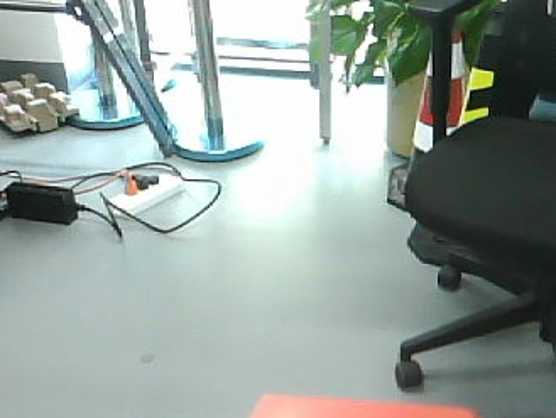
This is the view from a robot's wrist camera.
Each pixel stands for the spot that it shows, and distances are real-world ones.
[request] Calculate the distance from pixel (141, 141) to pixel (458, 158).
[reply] Around 1.41 metres.
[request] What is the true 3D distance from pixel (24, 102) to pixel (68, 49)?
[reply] Around 0.27 metres.
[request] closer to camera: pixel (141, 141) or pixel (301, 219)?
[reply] Pixel (301, 219).
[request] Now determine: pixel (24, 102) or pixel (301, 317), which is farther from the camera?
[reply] Pixel (24, 102).
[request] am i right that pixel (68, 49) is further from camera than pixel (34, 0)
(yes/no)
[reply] Yes.
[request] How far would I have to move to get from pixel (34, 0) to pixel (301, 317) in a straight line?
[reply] Around 1.01 metres.
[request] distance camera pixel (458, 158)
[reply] Around 1.44 metres.
